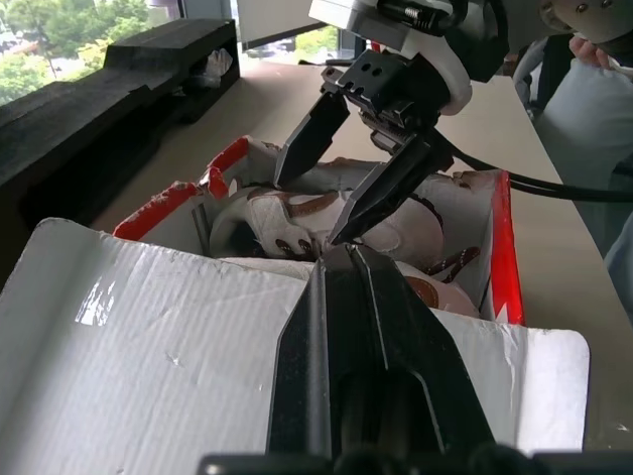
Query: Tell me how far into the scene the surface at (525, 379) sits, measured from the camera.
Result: 12.9 centimeters
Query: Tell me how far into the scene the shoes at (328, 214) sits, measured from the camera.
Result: 24.5 centimeters
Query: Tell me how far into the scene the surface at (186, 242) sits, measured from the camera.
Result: 25.2 centimeters
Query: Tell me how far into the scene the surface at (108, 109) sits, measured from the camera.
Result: 35.2 centimeters
